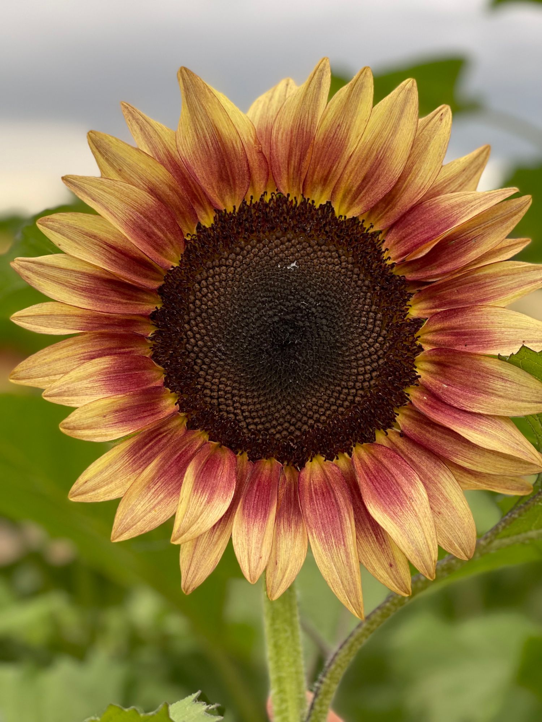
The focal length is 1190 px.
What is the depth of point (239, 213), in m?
0.327
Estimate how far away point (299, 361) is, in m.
0.327
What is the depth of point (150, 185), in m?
0.314
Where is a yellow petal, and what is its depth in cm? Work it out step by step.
Location: (211, 143)
Endpoints: (183, 68), (232, 208)
Span in the image = √((232 - 183)² + (208 - 68)²) = 148 px
Real span ≈ 3.9 cm
Depth = focal length × real span / span in the image = 1190 × 3.9 / 148 = 31.4 cm
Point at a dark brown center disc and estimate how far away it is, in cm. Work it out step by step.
Location: (287, 332)
Endpoints: (200, 228), (373, 438)
Span in the image = √((373 - 200)² + (438 - 228)²) = 272 px
Real span ≈ 7.5 cm
Depth = focal length × real span / span in the image = 1190 × 7.5 / 272 = 32.8 cm
